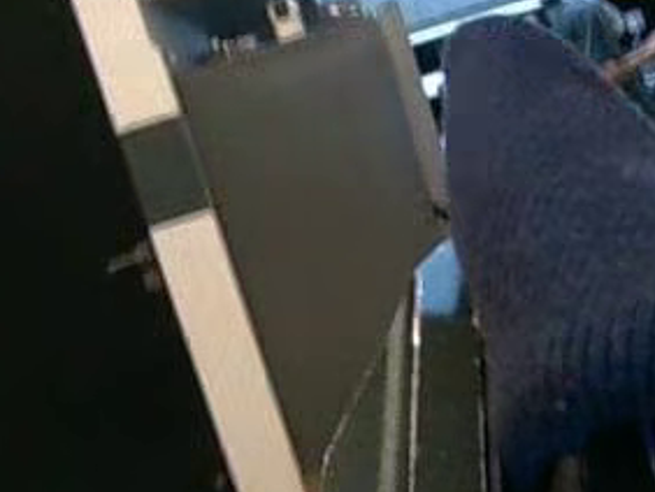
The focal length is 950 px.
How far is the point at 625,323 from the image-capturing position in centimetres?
6.5

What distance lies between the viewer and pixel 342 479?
0.08 metres

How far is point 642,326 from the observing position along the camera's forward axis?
65 millimetres

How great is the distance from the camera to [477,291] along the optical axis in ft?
0.27

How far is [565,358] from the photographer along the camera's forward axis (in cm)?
6.7

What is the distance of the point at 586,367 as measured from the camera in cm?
6.6

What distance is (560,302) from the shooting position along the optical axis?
7.1 centimetres

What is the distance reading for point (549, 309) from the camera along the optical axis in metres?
0.07

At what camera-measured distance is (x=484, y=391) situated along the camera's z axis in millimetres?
77
